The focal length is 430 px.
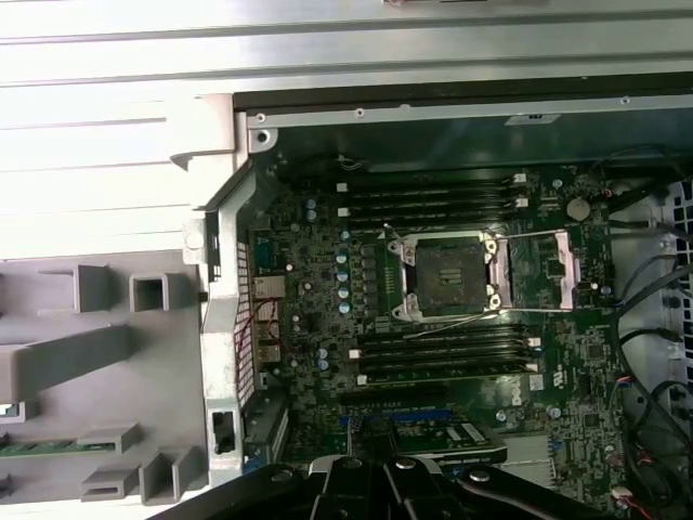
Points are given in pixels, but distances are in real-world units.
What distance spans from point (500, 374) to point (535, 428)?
0.063m

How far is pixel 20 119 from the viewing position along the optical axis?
381mm

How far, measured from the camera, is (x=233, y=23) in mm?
387

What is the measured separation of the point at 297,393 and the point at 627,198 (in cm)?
33.6

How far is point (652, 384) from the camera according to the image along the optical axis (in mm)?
377

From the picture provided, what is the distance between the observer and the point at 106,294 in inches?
14.49

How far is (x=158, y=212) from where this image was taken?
1.247 feet

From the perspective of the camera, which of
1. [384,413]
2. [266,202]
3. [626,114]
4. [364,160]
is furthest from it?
[384,413]

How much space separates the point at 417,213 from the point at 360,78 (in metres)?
0.136

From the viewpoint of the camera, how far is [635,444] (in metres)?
0.363

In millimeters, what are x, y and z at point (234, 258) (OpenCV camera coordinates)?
(-58, -3, 226)

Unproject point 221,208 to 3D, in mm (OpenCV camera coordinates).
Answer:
(-65, -29, 226)

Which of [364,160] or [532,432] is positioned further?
[532,432]

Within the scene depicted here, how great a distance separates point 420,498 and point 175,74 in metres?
0.405

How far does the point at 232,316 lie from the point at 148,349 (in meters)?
0.199

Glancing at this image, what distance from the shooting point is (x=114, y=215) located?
0.379 m

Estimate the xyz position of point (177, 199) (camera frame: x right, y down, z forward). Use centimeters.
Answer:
(-14.9, -5.7, 38.1)

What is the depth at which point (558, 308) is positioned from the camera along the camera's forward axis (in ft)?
1.197

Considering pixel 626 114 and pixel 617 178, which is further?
pixel 617 178

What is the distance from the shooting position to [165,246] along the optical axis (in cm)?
37.9

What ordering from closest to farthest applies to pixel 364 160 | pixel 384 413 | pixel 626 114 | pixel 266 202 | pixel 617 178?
pixel 626 114 → pixel 266 202 → pixel 364 160 → pixel 384 413 → pixel 617 178

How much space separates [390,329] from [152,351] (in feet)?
0.679
